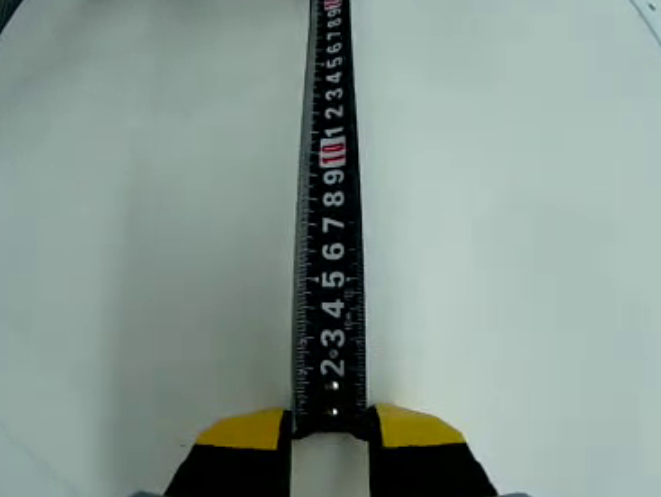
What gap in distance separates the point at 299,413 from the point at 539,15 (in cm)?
25.3

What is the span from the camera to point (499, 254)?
0.142 metres

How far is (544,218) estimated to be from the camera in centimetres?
14.6

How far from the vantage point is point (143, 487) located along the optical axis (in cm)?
12.1

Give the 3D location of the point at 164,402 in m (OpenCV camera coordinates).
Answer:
(-0.065, 0.061, 0.131)

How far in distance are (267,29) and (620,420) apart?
0.261 meters

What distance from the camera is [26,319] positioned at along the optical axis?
5.55 inches

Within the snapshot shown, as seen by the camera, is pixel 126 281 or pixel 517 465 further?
pixel 126 281

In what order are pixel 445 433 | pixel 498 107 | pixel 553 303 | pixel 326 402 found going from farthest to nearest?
1. pixel 498 107
2. pixel 553 303
3. pixel 326 402
4. pixel 445 433

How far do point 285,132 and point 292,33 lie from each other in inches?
2.56

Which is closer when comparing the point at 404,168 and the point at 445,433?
the point at 445,433

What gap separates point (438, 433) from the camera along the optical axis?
86 mm

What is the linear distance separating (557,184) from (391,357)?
107 mm

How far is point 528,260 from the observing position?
5.55 inches

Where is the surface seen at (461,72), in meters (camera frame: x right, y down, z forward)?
(0.065, -0.087, 0.167)

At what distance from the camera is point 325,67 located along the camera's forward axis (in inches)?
6.32

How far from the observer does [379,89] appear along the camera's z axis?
16.5cm

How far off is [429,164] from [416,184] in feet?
0.037

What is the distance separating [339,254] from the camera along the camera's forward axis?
0.131m

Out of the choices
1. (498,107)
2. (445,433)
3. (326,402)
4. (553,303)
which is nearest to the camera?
(445,433)

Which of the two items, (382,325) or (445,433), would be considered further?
(382,325)

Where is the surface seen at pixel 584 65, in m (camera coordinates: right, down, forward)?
(0.150, -0.106, 0.169)
